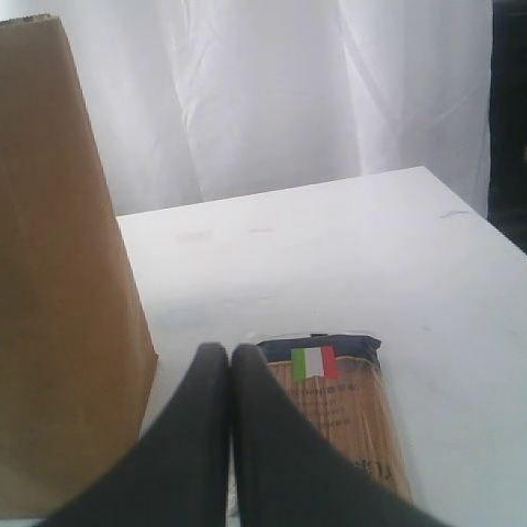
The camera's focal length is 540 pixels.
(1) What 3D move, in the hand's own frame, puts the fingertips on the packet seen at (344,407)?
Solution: Right by 76 millimeters, down by 140 millimeters, forward by 177 millimeters.
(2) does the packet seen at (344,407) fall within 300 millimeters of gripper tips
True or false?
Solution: True.
